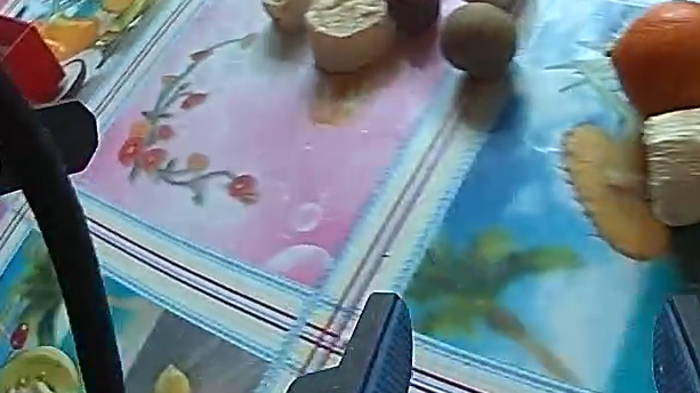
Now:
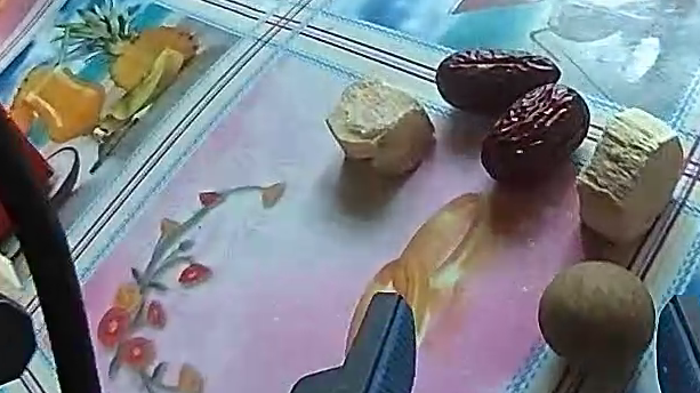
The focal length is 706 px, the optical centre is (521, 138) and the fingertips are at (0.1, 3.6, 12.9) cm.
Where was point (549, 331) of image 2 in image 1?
[448, 49]
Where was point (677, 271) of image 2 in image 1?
[533, 21]
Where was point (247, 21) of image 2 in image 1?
out of view
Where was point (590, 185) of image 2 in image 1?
out of view
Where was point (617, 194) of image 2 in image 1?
out of view
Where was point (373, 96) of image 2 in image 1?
out of view
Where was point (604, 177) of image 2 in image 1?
out of view
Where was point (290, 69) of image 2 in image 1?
out of view
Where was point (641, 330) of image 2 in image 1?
[507, 39]
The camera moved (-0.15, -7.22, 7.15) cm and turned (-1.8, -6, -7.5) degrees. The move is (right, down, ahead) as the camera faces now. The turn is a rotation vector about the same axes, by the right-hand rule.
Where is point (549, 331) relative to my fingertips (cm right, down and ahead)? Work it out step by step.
In image 1: (448, 49)
Lens distortion: small
Corrected for the turn = (448, 49) rotated by (1.8, 6, 7.5) degrees = (535, 23)
Parallax in y = 23 − 331 = -308 px
Pixels from centre = 23 − 138 = -115 px
Depth = (focal length × move down − pixels from centre × move ahead) / parallax = (706 × (-7.22) − (-115) × 7.15) / (-308) = (-5097.32 − (-822.25)) / (-308) = -4275.07 / (-308) = 13.9 cm
Right of the camera = (x − centre x) × depth / focal length = (549 − 521) × 13.9 / 706 = 0.6 cm
Down from the camera = (y − centre y) × depth / focal length = (331 − 138) × 13.9 / 706 = 3.8 cm
From the fingertips = (right, down, depth) − fingertips = (0.6, 3.8, 13.9) − (0.1, 3.6, 12.9) = (0.5, 0.2, 1.0) cm
If I closed now, would that point be between the fingertips? maybe
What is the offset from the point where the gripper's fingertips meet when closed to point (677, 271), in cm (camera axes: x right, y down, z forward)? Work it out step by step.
In image 1: (533, 21)
Lens distortion: small
Corrected for the turn = (533, 21) rotated by (1.8, 6, 7.5) degrees = (624, 5)
Parallax in y = 5 − 271 = -266 px
Pixels from centre = 5 − 138 = -133 px
Depth = (focal length × move down − pixels from centre × move ahead) / parallax = (706 × (-7.22) − (-133) × 7.15) / (-266) = (-5097.32 − (-950.95)) / (-266) = -4146.37 / (-266) = 15.6 cm
Right of the camera = (x − centre x) × depth / focal length = (677 − 521) × 15.6 / 706 = 3.4 cm
Down from the camera = (y − centre y) × depth / focal length = (271 − 138) × 15.6 / 706 = 2.9 cm
From the fingertips = (right, down, depth) − fingertips = (3.4, 2.9, 15.6) − (0.1, 3.6, 12.9) = (3.3, -0.7, 2.7) cm
If I closed now, would that point be between the fingertips? no
